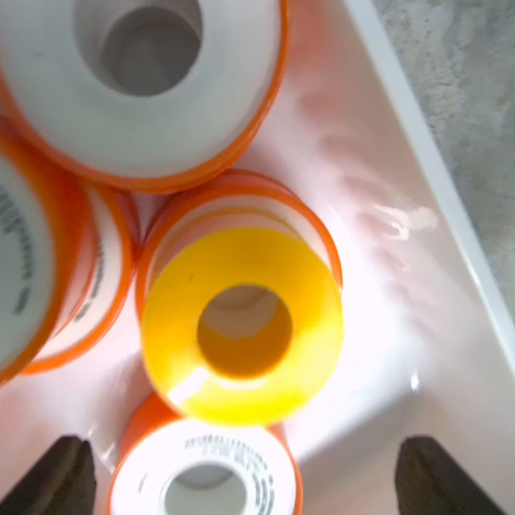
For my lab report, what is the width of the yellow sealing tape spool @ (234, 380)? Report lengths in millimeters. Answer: 58
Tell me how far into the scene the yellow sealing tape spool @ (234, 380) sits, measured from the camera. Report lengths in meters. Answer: 0.130
